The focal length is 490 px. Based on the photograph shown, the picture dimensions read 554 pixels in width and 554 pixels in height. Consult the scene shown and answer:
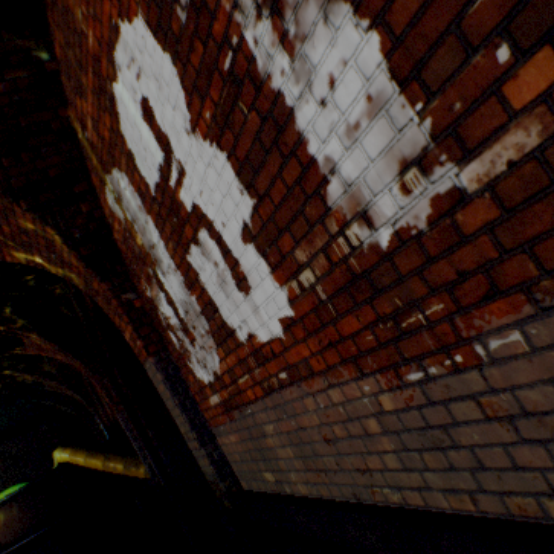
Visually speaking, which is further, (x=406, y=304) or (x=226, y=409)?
(x=226, y=409)

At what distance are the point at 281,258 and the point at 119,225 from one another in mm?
2599

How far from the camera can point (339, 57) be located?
1559 millimetres

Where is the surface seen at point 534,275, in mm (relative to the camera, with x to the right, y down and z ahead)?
(675, -1, 1283)

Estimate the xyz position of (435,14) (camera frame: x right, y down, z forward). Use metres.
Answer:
(0.39, -0.64, 1.25)

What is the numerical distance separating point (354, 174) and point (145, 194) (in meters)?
2.22

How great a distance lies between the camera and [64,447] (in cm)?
1151

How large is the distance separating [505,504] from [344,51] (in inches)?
63.8

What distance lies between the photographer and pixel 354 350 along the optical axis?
2.10 meters

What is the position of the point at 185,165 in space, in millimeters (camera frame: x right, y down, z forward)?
(-516, -621, 2796)

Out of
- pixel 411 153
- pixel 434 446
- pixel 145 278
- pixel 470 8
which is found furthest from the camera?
pixel 145 278

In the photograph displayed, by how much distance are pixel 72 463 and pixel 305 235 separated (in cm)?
1171

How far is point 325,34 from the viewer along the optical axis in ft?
5.15

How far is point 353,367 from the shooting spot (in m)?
2.17

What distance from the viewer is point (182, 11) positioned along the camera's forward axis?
7.23 feet

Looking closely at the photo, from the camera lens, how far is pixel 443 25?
124cm

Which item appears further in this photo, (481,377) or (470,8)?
(481,377)

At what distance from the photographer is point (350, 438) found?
2444 mm

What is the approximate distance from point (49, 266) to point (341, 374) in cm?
412

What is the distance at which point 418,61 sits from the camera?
1.34 metres

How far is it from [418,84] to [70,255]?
4077mm

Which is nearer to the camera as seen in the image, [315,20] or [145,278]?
[315,20]

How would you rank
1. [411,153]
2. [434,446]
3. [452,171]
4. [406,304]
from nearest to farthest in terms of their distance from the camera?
[452,171] < [411,153] < [406,304] < [434,446]
